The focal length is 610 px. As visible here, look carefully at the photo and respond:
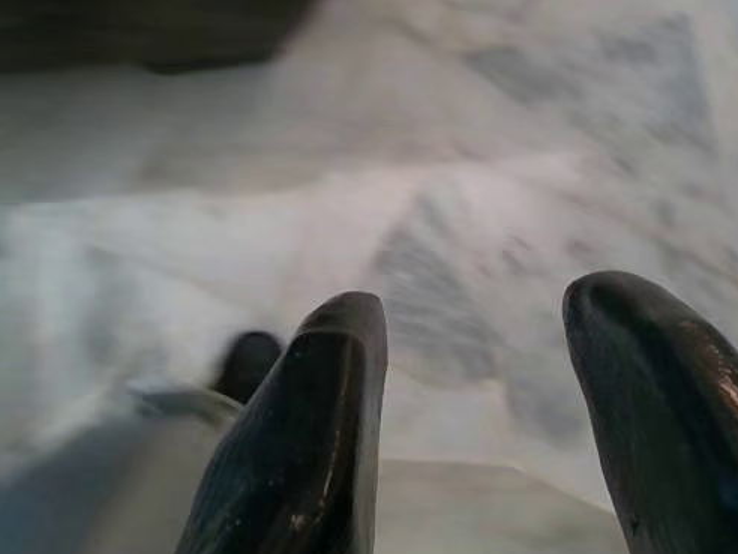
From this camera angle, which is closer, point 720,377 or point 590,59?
point 720,377

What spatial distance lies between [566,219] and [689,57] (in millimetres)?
273

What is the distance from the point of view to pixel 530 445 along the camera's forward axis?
655mm

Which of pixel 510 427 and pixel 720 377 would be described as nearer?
pixel 720 377

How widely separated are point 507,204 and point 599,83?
0.591ft

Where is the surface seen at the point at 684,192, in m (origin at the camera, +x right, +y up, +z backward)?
(0.363, 0.097, -0.685)

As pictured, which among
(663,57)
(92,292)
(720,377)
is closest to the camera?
(720,377)

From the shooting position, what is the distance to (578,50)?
2.217 feet

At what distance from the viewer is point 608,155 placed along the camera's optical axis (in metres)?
0.67

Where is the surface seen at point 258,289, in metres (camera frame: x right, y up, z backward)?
(-0.115, -0.012, -0.633)

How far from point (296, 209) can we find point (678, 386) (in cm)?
59.2

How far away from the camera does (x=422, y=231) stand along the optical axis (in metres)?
0.65

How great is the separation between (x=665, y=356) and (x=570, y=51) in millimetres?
687

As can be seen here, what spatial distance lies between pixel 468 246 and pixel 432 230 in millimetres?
43

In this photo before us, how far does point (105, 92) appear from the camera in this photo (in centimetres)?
69.4

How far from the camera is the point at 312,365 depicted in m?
0.07

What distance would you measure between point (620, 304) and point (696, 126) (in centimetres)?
73.4

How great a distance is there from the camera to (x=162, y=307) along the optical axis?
624mm

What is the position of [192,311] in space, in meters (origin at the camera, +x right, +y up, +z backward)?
(-0.181, -0.035, -0.626)

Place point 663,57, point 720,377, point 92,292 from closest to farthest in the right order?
point 720,377, point 92,292, point 663,57

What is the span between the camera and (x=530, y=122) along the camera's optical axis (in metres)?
0.66

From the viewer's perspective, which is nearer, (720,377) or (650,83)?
(720,377)

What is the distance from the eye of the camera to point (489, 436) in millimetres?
651
